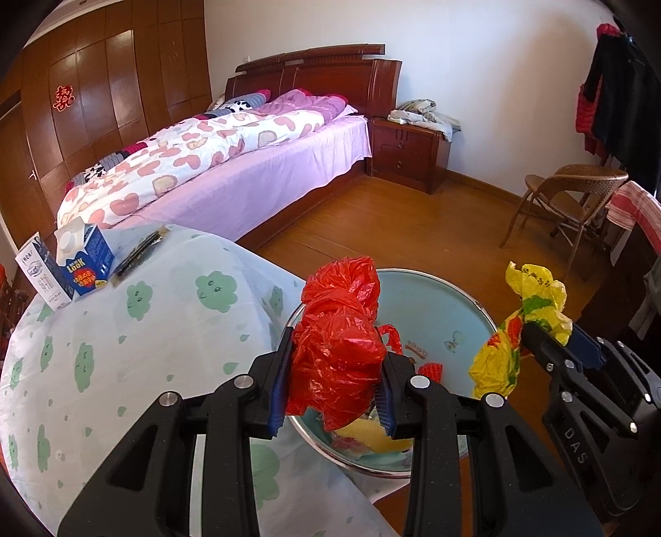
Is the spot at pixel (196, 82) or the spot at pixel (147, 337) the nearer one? spot at pixel (147, 337)
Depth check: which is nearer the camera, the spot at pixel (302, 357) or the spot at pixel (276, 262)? spot at pixel (302, 357)
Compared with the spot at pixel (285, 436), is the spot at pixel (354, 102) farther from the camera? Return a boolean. True
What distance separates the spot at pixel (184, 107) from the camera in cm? 251
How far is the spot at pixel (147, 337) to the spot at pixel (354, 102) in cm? 199
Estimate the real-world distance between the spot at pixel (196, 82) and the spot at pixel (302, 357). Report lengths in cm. 402
